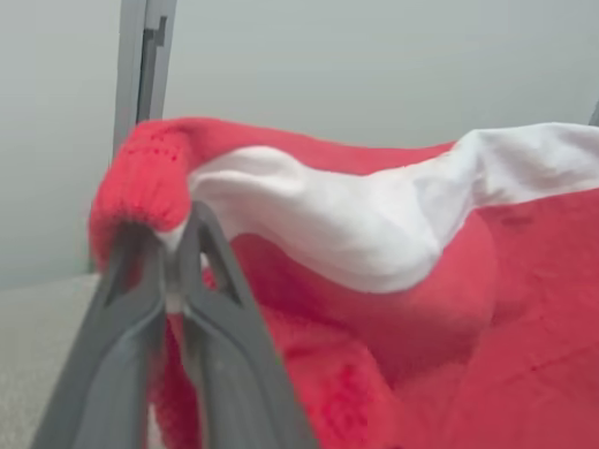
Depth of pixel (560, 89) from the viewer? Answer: ~1149 mm
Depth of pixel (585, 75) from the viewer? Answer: ~1172 mm
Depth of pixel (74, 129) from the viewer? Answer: ~607 mm
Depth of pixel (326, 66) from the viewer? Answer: ~792 mm
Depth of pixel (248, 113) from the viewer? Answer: ~740 mm
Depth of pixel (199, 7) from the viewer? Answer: ~633 mm
